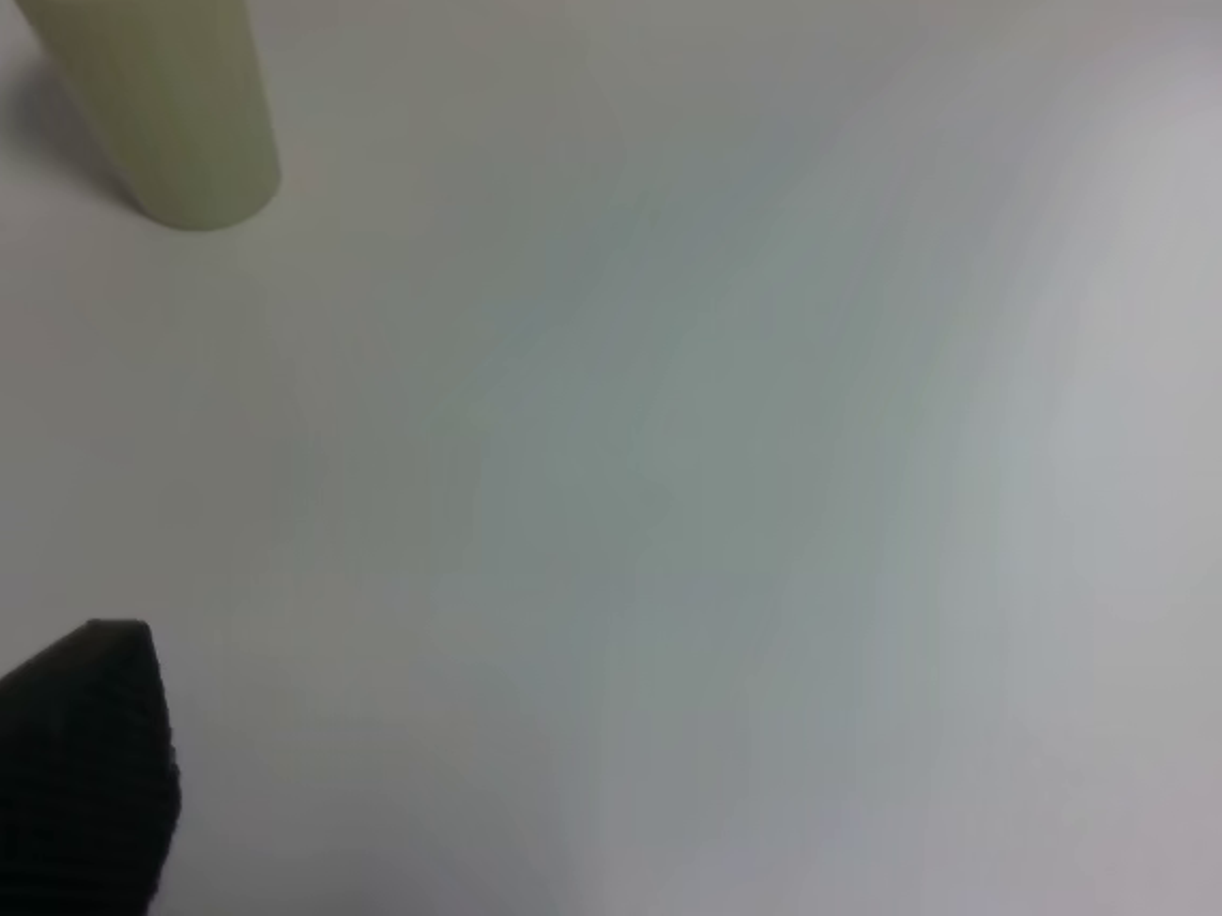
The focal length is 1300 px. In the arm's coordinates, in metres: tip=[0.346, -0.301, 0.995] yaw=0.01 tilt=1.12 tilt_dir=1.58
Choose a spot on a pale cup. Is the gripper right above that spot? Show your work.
Pale cup: pixel (148, 63)
Going straight down, the gripper lands: below the picture
Gap right in the picture ≈ -0.154 m
Gap up in the picture ≈ 0.285 m
Picture right, in the arm's axes = (cos(yaw), sin(yaw)) = (cos(0.01), sin(0.01)) = (1.000, 0.010)
Picture up, in the arm's axes = (-sin(yaw), cos(yaw)) = (-0.010, 1.000)
Move = gap right × picture right + gap up × picture up = -0.154 × (1.000, 0.010) + 0.285 × (-0.010, 1.000) = (-0.157, 0.283) m
Goal = tip + move = (0.346, -0.301) + (-0.157, 0.283) = (0.189, -0.018) m
Length of the move = √((-0.157)² + 0.283²) = 0.324 m
Lined up (within 0.02 m)? 0.324 ≥ 0.02, so no
